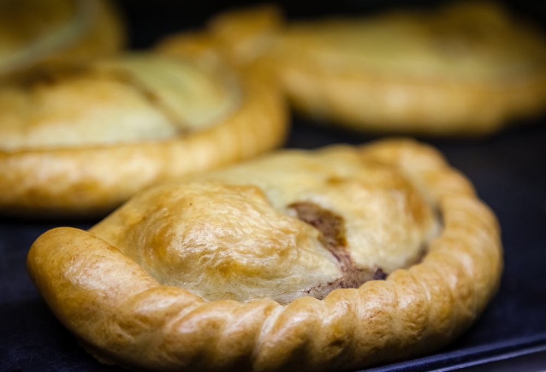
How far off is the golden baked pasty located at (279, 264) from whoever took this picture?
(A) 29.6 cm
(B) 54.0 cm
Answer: (A) 29.6 cm
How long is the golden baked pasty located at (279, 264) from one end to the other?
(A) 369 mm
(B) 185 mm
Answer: (B) 185 mm
